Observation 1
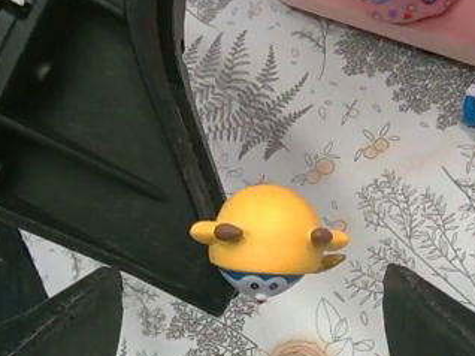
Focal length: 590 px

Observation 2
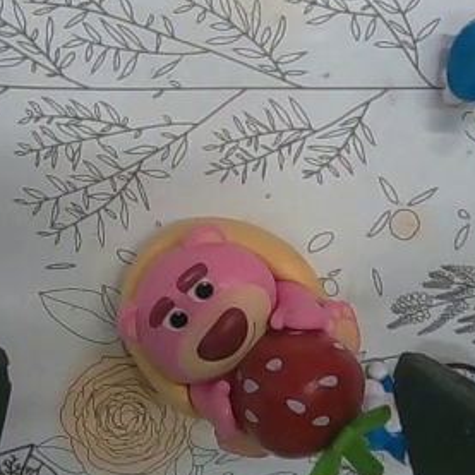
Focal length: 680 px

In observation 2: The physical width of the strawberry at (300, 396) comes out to 1.2 inches.
